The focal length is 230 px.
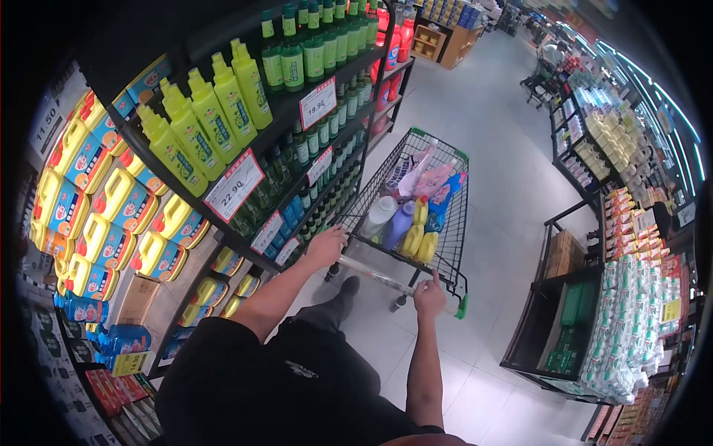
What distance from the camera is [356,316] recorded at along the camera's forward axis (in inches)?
55.06

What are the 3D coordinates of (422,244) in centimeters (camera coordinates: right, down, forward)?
(27.3, 3.6, 102.9)

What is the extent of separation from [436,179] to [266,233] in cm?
78.1

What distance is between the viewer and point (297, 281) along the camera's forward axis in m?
0.518

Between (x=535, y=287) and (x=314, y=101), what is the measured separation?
221.7 cm

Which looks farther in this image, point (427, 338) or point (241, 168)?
point (427, 338)

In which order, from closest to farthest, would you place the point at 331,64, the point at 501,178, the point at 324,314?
the point at 331,64
the point at 324,314
the point at 501,178

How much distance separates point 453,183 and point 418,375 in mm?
898

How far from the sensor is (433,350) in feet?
1.728

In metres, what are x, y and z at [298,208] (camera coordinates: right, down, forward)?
(-0.263, -0.111, 0.889)

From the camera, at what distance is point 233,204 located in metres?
0.445

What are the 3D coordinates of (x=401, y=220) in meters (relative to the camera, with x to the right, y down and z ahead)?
(0.169, -0.071, 1.012)

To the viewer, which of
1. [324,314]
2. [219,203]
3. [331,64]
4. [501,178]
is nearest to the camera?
[219,203]

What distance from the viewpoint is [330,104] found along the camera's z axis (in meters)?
0.554

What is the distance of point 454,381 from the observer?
1.442m

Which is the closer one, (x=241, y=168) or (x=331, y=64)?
(x=241, y=168)

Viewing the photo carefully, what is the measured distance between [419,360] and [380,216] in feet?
1.970

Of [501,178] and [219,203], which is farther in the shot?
[501,178]

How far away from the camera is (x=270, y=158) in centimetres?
53.2

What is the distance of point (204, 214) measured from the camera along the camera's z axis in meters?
0.392

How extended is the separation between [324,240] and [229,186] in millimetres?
294

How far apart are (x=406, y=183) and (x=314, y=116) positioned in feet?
1.646

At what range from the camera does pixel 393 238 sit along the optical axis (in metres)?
1.058
